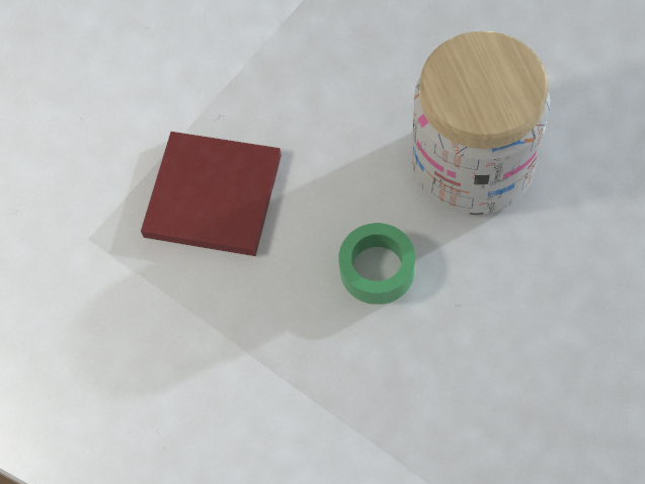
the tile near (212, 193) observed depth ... 0.725m
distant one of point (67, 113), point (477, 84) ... Point (67, 113)
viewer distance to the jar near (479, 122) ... 0.634m
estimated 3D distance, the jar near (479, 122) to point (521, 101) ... 0.028m
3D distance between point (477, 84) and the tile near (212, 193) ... 0.191m
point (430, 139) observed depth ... 0.655m
